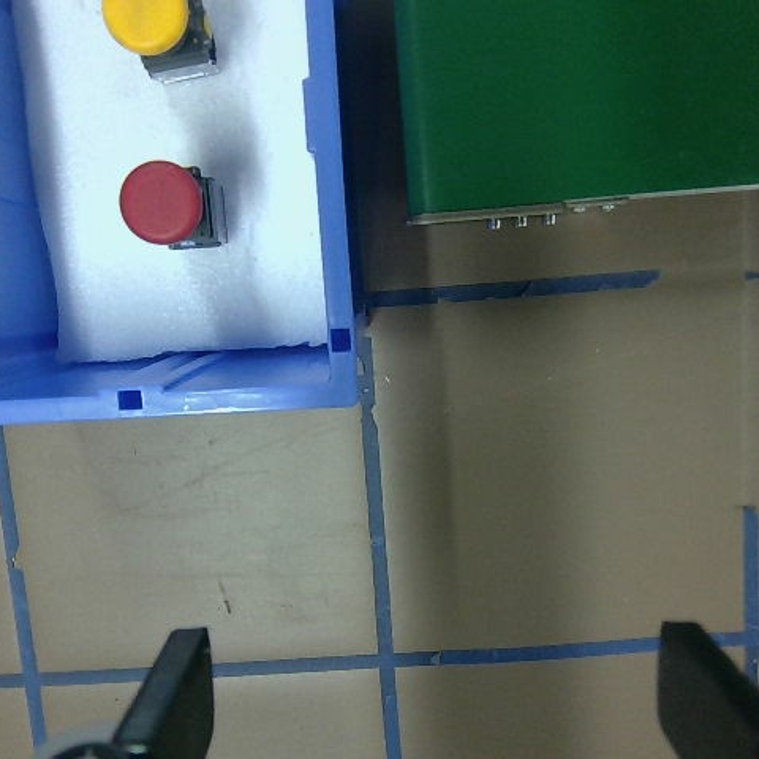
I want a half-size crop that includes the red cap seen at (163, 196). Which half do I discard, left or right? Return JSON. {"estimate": "right"}
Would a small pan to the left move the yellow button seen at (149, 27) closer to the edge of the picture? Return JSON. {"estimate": "no"}
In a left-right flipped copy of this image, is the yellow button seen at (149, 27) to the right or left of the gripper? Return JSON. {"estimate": "right"}
